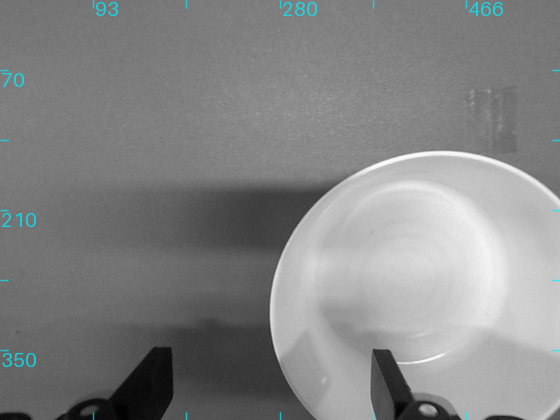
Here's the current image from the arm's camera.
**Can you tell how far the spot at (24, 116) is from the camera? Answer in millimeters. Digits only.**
187

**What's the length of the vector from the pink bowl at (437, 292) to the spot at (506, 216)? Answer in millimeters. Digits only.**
46

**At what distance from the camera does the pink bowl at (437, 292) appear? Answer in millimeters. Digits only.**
178

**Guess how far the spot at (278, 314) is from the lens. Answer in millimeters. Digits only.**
159

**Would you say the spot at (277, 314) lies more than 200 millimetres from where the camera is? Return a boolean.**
False

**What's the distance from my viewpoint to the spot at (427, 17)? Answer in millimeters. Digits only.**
167

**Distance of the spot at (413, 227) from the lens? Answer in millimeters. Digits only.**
175

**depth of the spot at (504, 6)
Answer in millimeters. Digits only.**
163

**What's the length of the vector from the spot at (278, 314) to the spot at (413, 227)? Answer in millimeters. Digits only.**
73

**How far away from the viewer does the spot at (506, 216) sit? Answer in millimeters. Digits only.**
159

